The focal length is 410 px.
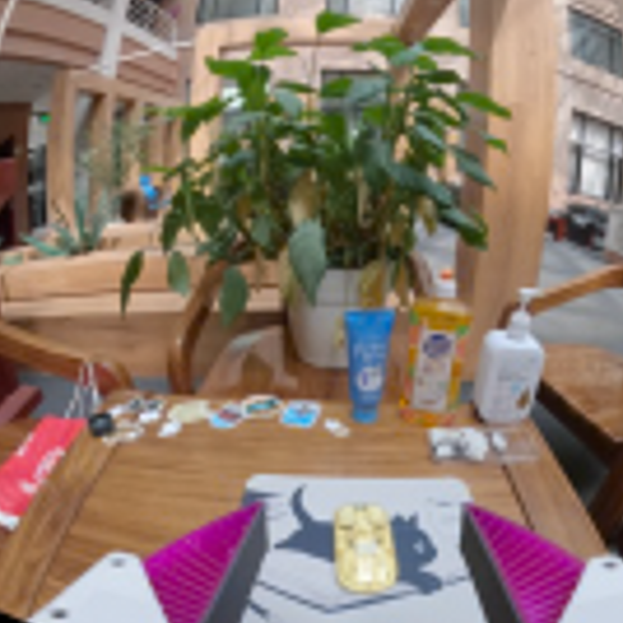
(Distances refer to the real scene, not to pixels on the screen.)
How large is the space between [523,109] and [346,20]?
95.2 centimetres

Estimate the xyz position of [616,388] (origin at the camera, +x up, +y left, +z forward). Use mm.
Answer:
(-198, -870, 915)

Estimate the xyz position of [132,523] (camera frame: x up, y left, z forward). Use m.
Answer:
(-0.222, 0.206, 0.371)

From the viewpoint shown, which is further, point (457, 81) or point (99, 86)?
point (99, 86)

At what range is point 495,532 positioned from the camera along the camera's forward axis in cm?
11.3

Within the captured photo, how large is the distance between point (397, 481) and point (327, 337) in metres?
0.566

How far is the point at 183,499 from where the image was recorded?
0.412 metres

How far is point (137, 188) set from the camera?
5967 mm

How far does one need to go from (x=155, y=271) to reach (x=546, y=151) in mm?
1858

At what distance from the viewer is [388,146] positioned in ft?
2.566

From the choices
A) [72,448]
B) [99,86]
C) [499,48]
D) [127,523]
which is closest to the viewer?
[127,523]

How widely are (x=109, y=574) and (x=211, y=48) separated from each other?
5.184m

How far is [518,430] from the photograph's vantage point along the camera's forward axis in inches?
20.04

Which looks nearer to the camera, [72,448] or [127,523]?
[127,523]

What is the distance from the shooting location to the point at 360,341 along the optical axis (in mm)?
522

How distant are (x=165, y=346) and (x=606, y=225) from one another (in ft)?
20.951

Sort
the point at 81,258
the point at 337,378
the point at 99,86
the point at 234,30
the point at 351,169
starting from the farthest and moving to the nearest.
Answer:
the point at 99,86
the point at 234,30
the point at 81,258
the point at 337,378
the point at 351,169

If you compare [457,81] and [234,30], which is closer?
[457,81]

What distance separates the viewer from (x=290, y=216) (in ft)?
2.982

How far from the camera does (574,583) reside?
0.237 feet

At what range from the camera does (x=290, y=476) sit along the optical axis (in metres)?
0.451

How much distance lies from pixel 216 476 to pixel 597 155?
7866 millimetres

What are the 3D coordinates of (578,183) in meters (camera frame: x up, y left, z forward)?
(2.436, -4.564, 5.785)
